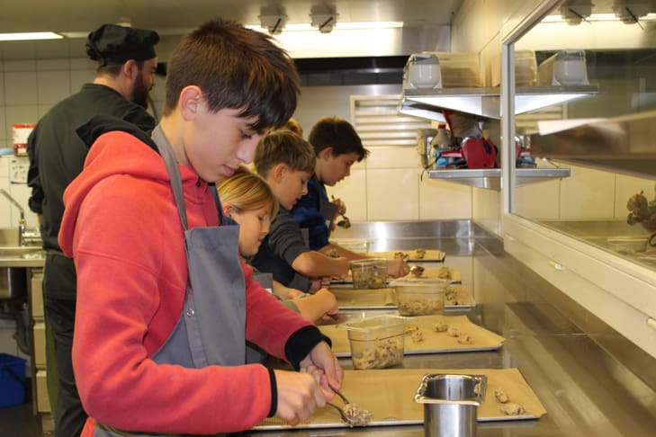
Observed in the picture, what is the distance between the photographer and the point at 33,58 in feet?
15.4

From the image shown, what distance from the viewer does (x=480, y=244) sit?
3568 mm

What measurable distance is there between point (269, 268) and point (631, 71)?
57.8 inches

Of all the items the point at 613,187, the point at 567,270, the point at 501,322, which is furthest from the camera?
the point at 501,322

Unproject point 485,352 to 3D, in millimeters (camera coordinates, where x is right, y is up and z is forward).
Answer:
(333, -282, 1489)

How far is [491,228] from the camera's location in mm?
3240

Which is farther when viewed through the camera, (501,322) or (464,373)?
(501,322)

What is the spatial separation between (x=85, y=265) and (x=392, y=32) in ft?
12.4

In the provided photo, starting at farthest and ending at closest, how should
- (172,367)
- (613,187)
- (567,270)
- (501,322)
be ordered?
(501,322), (567,270), (613,187), (172,367)

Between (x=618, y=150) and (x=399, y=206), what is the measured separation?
11.0 ft

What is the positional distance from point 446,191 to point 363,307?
236 centimetres

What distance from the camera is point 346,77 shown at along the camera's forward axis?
4312 millimetres

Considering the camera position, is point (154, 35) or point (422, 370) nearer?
point (422, 370)

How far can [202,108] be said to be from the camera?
2.97 ft

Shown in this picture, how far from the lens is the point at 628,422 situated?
3.44 ft

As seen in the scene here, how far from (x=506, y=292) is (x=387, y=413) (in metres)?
1.13

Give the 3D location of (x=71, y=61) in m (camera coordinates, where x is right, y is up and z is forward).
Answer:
(-1.71, 1.04, 4.69)

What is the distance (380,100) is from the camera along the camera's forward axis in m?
4.36

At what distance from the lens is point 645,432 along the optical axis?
3.31 ft

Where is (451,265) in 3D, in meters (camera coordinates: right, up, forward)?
(0.52, -0.20, 2.97)

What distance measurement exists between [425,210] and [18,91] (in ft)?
9.21

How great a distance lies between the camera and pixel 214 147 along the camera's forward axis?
91 cm
